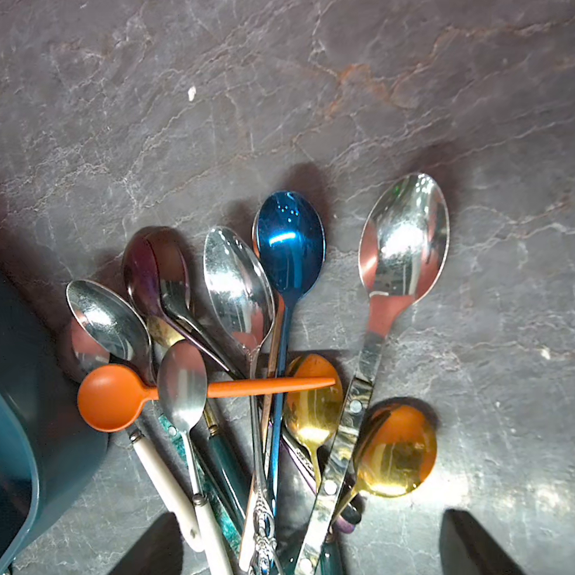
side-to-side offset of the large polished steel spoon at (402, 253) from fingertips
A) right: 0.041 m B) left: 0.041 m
A) right: 0.041 m
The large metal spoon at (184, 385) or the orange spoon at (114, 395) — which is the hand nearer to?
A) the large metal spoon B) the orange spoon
A) the large metal spoon
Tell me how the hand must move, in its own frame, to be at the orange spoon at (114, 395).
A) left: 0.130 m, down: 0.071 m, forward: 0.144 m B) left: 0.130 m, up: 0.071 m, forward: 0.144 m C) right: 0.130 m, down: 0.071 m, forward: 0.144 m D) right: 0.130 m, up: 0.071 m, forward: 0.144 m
A) left: 0.130 m, down: 0.071 m, forward: 0.144 m
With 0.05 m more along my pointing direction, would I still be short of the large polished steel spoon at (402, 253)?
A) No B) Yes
B) Yes
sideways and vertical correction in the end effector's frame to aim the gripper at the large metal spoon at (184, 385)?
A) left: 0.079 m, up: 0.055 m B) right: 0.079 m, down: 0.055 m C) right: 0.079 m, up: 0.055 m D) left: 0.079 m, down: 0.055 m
D) left: 0.079 m, down: 0.055 m
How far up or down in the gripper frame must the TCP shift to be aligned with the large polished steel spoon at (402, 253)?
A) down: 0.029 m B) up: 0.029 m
B) up: 0.029 m
